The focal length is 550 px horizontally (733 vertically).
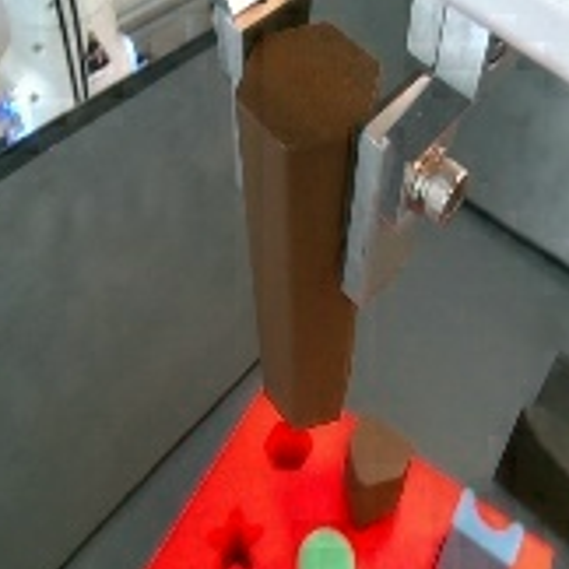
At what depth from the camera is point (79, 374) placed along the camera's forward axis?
42.4cm

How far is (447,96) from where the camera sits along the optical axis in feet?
0.357

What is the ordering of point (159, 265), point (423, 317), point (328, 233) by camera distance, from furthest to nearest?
point (423, 317)
point (159, 265)
point (328, 233)

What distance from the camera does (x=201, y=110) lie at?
502 millimetres

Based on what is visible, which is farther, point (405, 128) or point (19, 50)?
point (19, 50)

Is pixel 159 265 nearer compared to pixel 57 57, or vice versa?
pixel 159 265

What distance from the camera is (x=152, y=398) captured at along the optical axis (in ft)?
1.497

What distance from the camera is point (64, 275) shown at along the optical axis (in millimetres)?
424

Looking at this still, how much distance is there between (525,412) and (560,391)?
0.100 metres

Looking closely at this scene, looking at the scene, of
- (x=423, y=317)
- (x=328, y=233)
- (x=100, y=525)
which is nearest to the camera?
(x=328, y=233)

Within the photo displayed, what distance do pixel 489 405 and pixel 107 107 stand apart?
38.9cm

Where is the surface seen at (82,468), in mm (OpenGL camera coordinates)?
(-157, -108, -420)

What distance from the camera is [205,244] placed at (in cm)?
49.3

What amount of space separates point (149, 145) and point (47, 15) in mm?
189

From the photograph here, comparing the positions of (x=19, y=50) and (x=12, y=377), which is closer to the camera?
(x=12, y=377)

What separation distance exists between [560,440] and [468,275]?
167mm

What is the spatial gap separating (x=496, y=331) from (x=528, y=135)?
18.6 cm

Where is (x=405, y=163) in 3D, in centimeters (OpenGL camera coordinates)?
(2.5, 1.9, -11.5)

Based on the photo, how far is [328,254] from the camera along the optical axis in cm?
14.0

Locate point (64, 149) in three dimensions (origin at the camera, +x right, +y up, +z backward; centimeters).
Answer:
(-17.1, 7.9, -43.2)

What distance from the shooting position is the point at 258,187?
13.5 cm

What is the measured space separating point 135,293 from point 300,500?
7.33 inches

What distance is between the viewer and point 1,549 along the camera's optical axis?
38.4 centimetres
